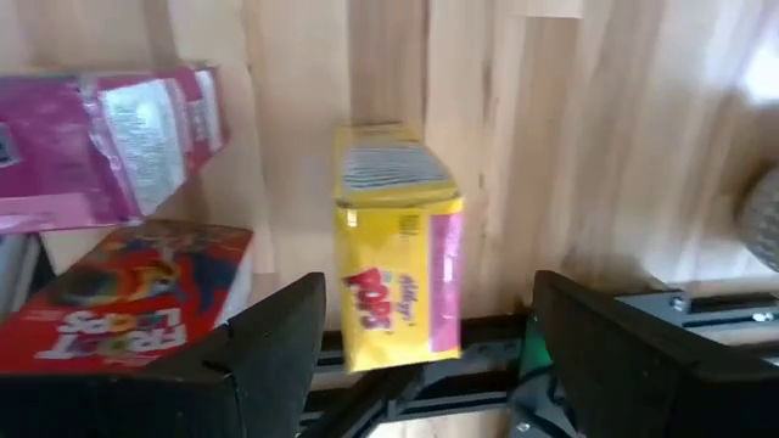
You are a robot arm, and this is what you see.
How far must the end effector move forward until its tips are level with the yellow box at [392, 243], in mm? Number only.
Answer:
18
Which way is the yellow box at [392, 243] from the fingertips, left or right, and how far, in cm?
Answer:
left: 1
